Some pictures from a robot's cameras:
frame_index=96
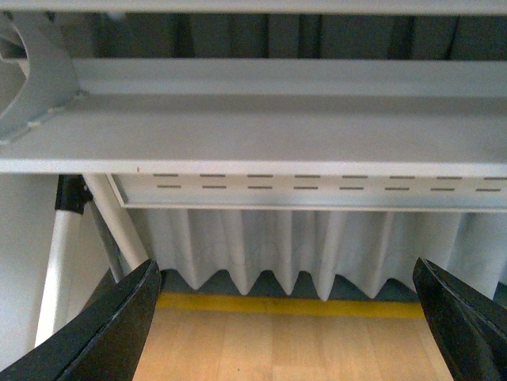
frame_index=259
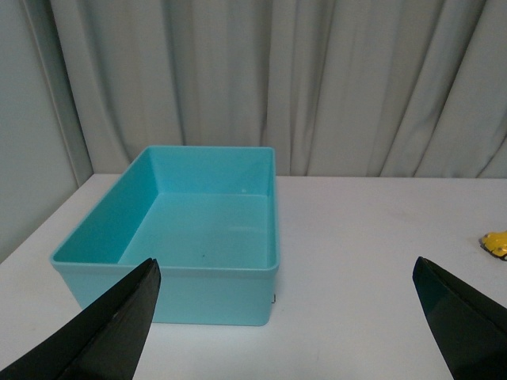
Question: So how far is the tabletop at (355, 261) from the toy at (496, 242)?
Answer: ~22.5 centimeters

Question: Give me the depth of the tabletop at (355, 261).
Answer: It's roughly 47.4 centimeters from the lens.

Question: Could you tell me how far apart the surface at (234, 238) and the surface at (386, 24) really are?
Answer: Approximately 43.1 centimeters.

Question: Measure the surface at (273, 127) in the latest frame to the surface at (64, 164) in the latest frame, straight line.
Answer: Best guess: 41.4 centimeters.

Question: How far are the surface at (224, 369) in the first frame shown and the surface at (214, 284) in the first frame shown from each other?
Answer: Somewhere around 19.6 centimeters.

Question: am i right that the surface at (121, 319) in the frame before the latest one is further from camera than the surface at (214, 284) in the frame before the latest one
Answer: No.

